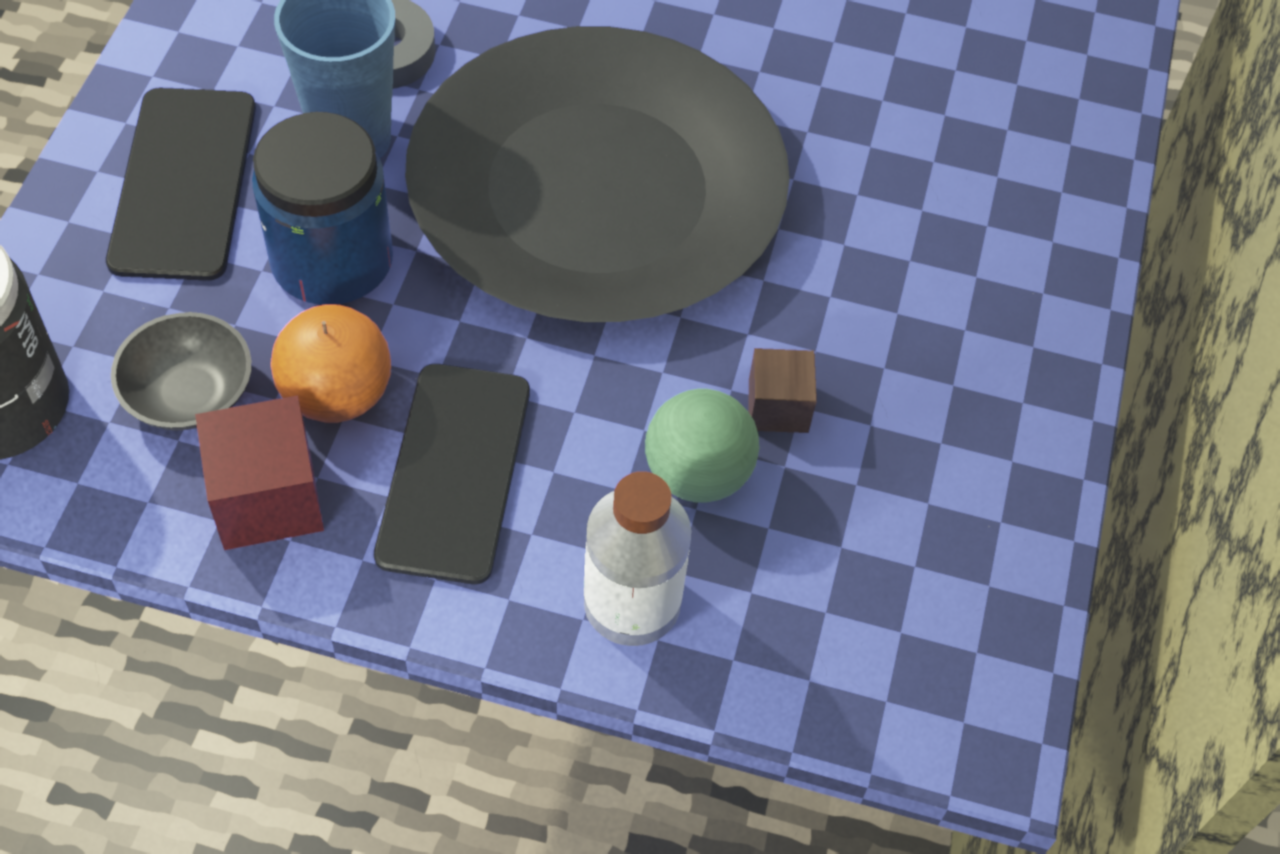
Q1. which is deeper pixel <431, 2> or the phone at <453, 474>
A1. pixel <431, 2>

Q2. If I'm looking through this camera, how far away is pixel <632, 263>? Answer in mm. Just the number.
A2. 1121

Q3. Can you see whether the plate at <597, 173> or pixel <149, 681> is farther from the camera?
A3. pixel <149, 681>

Q4. Estimate depth: the jar at <322, 208>. Answer in mm. Just the number.
A4. 1015

Q5. Which is farther away in this picture, pixel <824, 594> or pixel <686, 113>?
A5. pixel <686, 113>

Q6. Work out how far pixel <825, 628> is from the camera's viewpoint. Answer in mm. Just the number.
A6. 994

